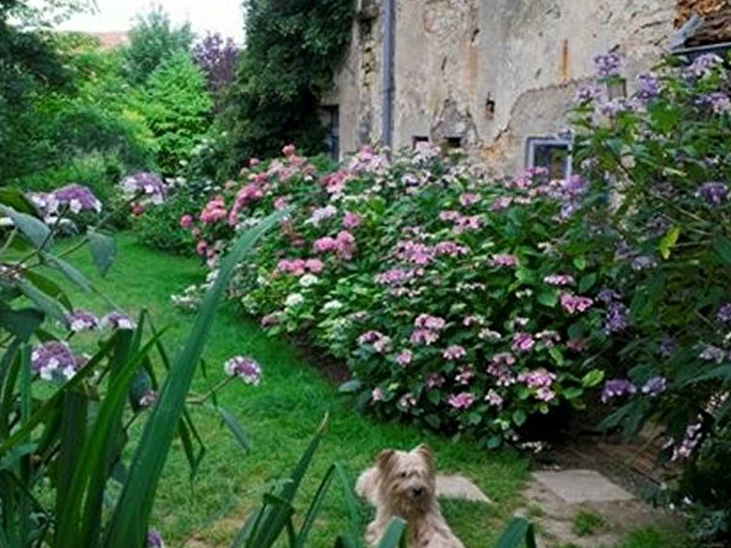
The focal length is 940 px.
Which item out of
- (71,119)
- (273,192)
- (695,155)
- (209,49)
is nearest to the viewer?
(695,155)

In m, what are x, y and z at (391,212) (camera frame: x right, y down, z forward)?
(0.18, -0.42, 6.40)

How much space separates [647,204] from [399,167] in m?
4.33

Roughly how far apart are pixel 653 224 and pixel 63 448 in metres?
2.24

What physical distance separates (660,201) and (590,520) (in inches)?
61.9

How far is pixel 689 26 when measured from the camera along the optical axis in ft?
17.4

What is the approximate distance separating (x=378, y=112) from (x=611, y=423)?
25.7ft

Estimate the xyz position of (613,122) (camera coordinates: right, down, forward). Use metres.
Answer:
(0.81, -0.50, 3.10)

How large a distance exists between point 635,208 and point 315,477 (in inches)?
76.7

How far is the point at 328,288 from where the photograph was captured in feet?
21.0

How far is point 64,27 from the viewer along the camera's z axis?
16969 millimetres

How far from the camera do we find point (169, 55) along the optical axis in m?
23.1

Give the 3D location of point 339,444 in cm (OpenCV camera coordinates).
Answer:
(-13, 86, 472)

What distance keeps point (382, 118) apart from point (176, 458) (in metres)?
6.62

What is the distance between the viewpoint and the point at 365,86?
11077 millimetres

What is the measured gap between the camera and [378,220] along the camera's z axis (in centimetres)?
641

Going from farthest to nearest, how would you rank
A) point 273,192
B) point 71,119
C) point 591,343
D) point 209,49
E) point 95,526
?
point 209,49
point 71,119
point 273,192
point 591,343
point 95,526

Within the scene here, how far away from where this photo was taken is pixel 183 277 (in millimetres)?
9983

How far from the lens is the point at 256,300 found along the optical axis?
22.8 feet

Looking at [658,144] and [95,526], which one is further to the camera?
[658,144]

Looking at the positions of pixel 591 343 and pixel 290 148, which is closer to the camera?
pixel 591 343

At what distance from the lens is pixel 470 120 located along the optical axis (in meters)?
8.48
